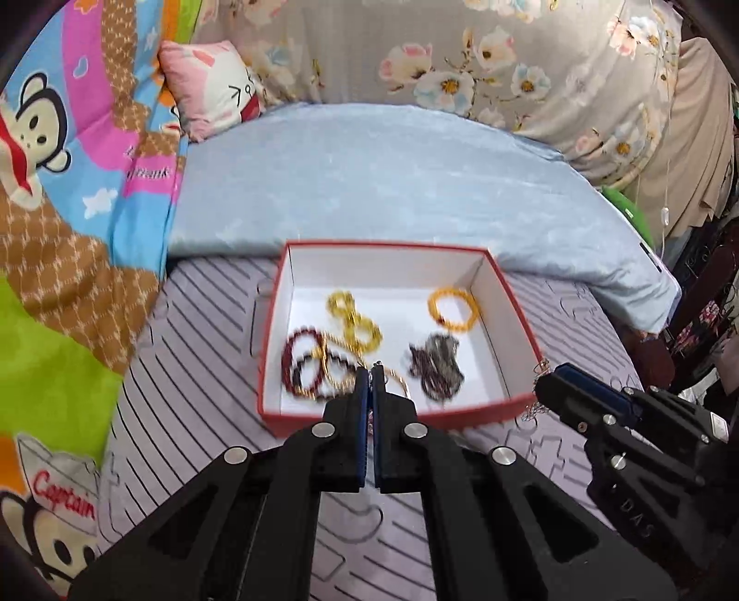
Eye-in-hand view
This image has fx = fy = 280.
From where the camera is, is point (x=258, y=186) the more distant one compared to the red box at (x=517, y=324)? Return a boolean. True
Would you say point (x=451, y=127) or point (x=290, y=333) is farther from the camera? Point (x=451, y=127), by depth.
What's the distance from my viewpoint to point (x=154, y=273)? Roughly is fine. About 29 cm.
